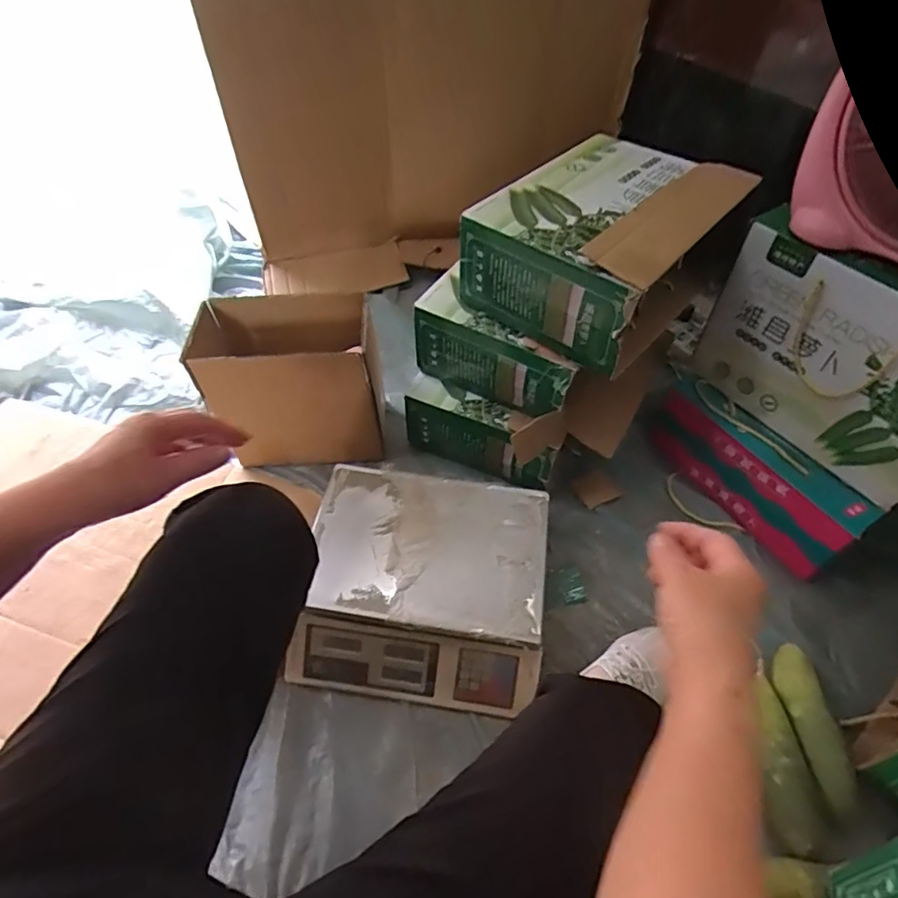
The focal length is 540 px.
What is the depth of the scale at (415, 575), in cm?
76.9
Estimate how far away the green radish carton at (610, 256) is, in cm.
78.8
